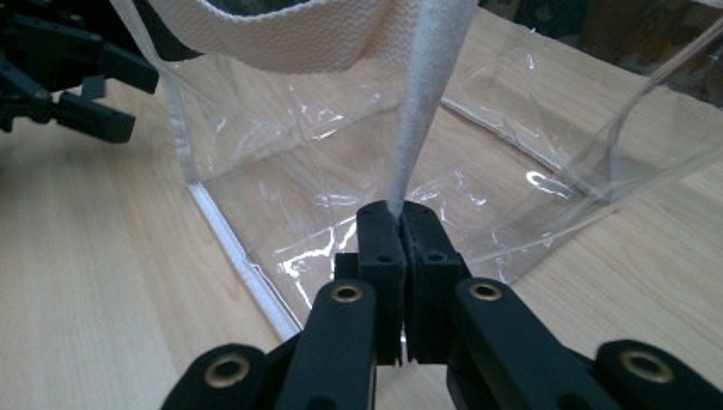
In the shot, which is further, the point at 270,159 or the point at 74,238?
the point at 270,159

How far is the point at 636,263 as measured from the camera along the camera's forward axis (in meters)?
0.240

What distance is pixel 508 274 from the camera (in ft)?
0.764

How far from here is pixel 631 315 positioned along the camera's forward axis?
0.215m

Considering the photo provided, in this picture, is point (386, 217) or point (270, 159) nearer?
point (386, 217)

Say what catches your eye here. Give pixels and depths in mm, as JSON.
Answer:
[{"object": "bag", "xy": [341, 171], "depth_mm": 294}]

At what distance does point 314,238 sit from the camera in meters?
0.249

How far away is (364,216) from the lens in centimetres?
10.5

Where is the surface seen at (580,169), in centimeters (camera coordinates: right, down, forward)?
(17.9, -2.8, 30.1)

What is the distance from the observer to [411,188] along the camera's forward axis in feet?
0.932

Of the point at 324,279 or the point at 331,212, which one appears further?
the point at 331,212

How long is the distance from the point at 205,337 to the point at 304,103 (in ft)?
0.756

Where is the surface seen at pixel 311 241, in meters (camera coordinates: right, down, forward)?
(-0.033, 0.025, 0.247)

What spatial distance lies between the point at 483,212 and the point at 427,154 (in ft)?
0.237

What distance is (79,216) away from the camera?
26.0cm

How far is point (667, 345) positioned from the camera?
0.203 meters

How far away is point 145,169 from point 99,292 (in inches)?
4.32

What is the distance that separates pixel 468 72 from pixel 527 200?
19.0 cm
